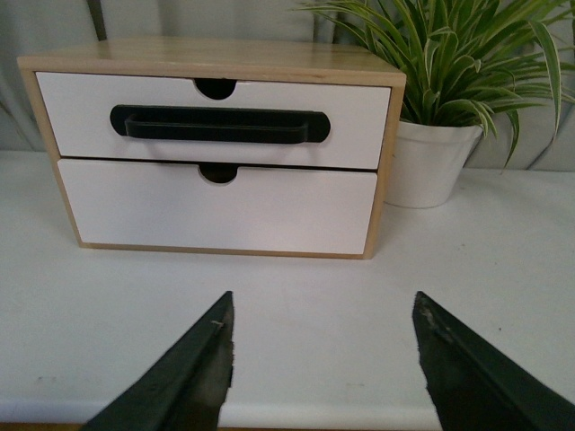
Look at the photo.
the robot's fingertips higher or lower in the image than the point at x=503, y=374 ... higher
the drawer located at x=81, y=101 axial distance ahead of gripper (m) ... 0.260
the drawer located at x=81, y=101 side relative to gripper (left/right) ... left
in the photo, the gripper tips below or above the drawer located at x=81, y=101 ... below
